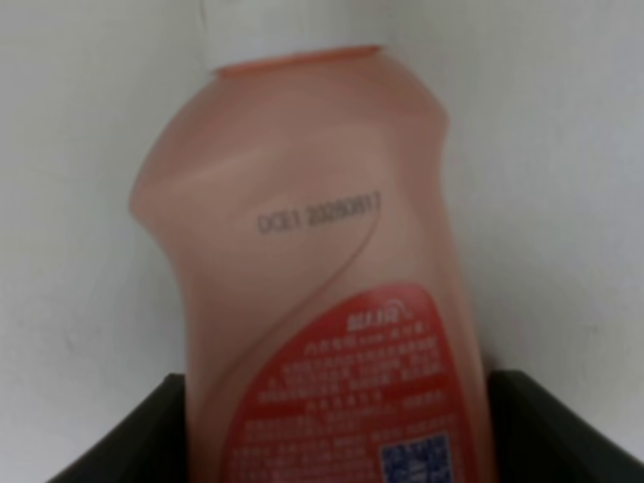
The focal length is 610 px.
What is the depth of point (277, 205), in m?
0.09
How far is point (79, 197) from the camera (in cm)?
11.7
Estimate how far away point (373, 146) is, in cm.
8.4
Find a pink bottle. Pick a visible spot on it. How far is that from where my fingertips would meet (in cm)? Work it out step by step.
Where the fingertips would meet: pixel (343, 394), depth ~ 12.4 cm
Pink bottle: pixel (287, 193), depth ~ 8.5 cm
Ahead = object depth - fingertip depth = 8.5 - 12.4 = -3.9 cm
Right of the fingertips ~ -0.9 cm
Down from the fingertips ~ -3.7 cm
Straight-line distance = sqrt(ahead**2 + right**2 + down**2) = sqrt((-3.9)**2 + (-0.9)**2 + (-3.7)**2) = 5.5 cm
